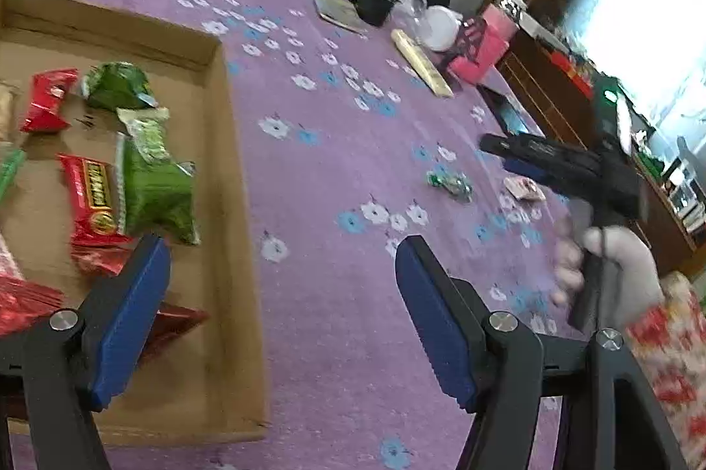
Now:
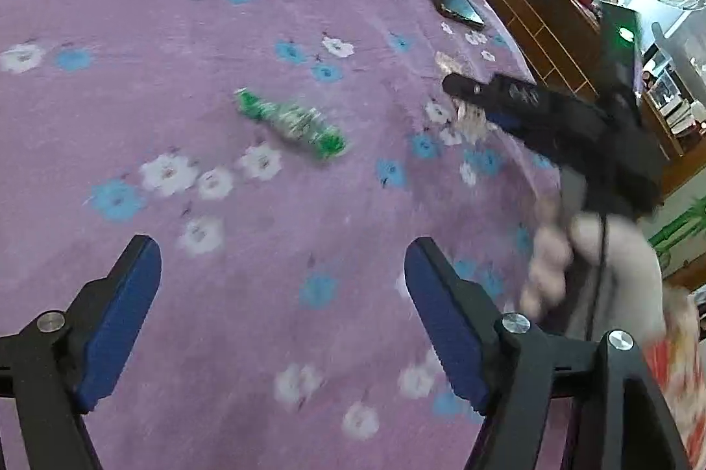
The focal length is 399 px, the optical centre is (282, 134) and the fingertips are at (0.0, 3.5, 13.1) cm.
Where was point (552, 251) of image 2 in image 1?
[570, 256]
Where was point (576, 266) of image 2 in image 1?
[588, 262]
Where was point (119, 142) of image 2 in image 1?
[346, 191]
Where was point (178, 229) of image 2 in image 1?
[384, 243]
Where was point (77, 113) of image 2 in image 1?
[319, 170]
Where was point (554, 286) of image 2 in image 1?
[575, 279]
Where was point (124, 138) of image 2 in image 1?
[348, 189]
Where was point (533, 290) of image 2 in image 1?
[560, 284]
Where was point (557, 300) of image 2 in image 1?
[579, 287]
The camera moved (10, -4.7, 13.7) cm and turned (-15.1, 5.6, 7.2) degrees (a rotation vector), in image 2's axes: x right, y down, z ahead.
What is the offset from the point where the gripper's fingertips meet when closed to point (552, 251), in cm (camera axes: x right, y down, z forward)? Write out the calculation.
In image 1: (570, 256)
Lens distortion: too large to triangulate
Estimated depth ≈ 18.3 cm
Right of the camera ≈ 15.5 cm
Down from the camera ≈ 6.7 cm
Offset = (right, down, depth) - fingertips = (15.5, 6.7, 18.3) - (0.0, 3.5, 13.1) = (15.5, 3.2, 5.2) cm
Between the fingers? no
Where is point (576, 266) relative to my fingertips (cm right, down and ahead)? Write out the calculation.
In image 1: (588, 262)
Lens distortion: too large to triangulate
Estimated depth ≈ 16.9 cm
Right of the camera ≈ 16.4 cm
Down from the camera ≈ 7.4 cm
Offset = (right, down, depth) - fingertips = (16.4, 7.4, 16.9) - (0.0, 3.5, 13.1) = (16.4, 3.9, 3.8) cm
Between the fingers? no
